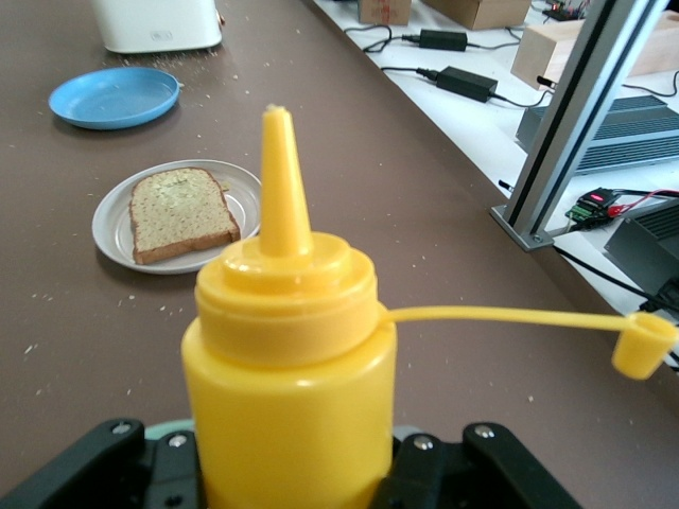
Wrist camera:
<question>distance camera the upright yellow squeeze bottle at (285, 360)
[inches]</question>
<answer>3.0</answer>
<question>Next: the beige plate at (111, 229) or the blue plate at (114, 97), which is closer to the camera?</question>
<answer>beige plate</answer>
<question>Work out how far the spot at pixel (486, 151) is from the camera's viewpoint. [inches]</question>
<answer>25.6</answer>
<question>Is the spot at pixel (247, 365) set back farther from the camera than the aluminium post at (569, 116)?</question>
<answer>no</answer>
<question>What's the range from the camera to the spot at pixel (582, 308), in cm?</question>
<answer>43.6</answer>
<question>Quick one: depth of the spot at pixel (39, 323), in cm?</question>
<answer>39.6</answer>
